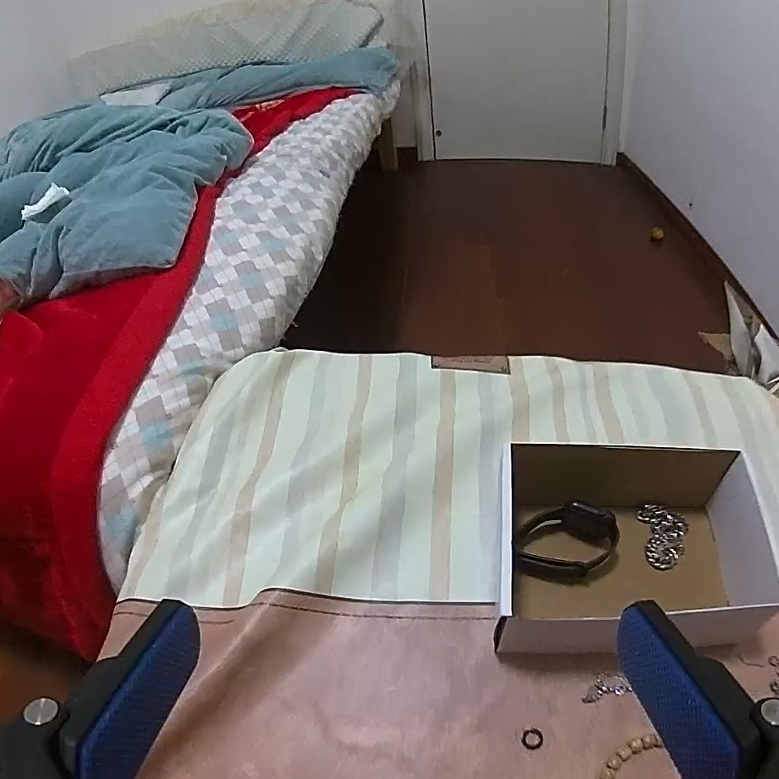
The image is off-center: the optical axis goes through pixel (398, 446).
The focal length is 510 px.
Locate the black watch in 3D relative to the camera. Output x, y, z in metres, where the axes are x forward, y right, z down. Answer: (0.338, 0.128, 0.048)
